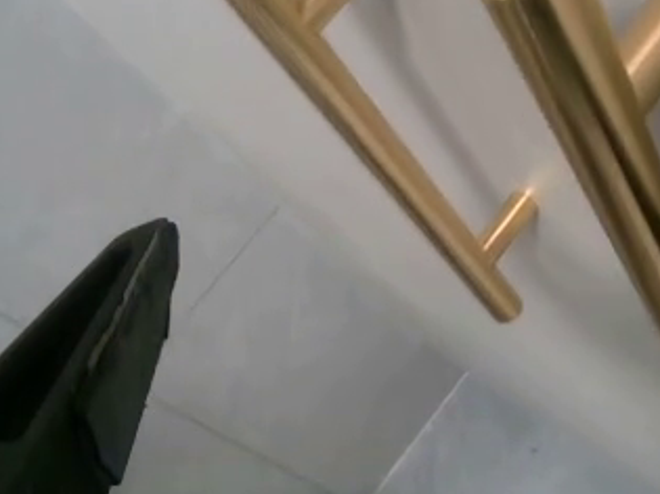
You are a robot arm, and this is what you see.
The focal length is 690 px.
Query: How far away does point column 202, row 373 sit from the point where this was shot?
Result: 66.0 cm, roughly.
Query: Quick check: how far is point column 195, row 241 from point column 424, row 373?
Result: It comes to 35.8 cm.
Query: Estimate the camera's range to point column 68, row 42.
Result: Around 48.8 cm.
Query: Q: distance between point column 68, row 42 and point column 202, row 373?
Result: approx 31.8 cm
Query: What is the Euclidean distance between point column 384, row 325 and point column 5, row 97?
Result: About 43.5 cm apart.
